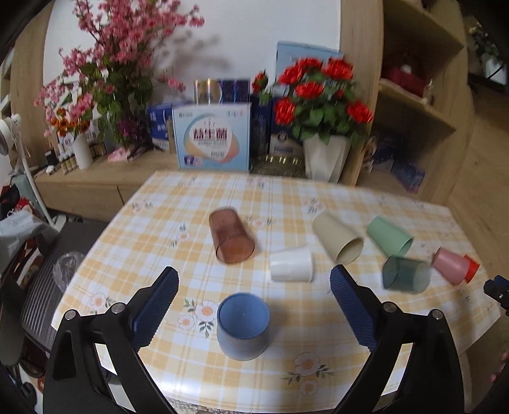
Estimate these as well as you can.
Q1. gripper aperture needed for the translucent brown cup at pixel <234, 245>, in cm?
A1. Close to 5.9 cm.

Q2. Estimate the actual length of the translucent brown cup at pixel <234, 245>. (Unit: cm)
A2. It comes to about 10.8 cm.

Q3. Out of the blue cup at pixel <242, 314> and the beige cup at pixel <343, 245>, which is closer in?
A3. The blue cup, it seems.

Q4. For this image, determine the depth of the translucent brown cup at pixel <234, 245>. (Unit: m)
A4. 0.323 m or so.

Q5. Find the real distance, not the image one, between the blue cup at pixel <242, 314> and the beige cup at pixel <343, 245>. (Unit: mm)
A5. Roughly 219 mm.

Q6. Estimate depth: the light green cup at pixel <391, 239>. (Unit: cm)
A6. Roughly 33.9 cm.

